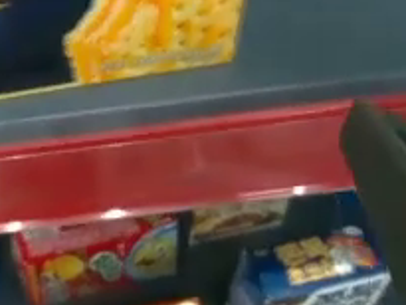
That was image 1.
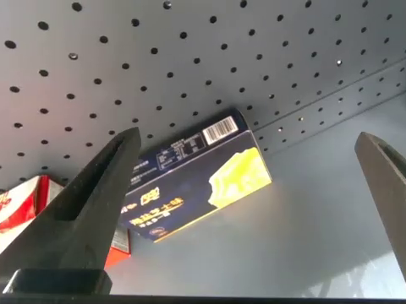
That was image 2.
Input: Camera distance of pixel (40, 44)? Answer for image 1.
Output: 244 millimeters.
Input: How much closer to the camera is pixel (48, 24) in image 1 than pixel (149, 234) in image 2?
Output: 83 millimeters.
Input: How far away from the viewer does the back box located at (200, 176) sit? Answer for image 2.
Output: 270 millimeters.
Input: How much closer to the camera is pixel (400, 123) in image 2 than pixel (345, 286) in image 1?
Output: 204 millimeters.
